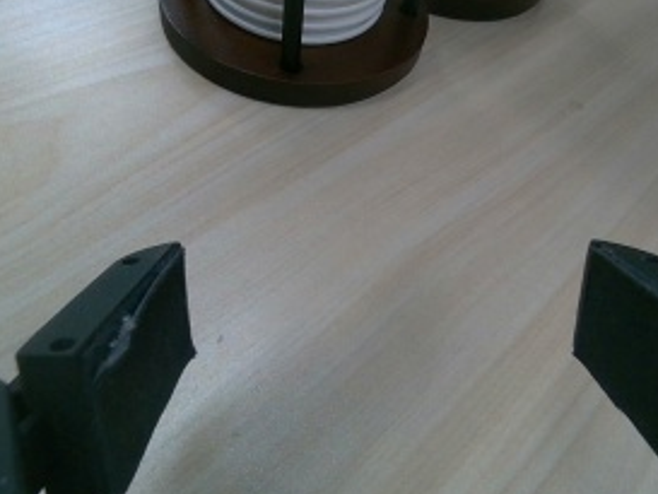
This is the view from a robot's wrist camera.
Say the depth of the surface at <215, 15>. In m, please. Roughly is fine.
0.19 metres.
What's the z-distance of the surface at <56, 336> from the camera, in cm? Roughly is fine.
7 centimetres.
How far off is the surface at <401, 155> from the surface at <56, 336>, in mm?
140 millimetres.
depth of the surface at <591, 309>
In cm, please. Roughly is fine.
8 centimetres.
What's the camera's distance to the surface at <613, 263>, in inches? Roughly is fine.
3 inches.
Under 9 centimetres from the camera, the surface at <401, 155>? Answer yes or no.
No.
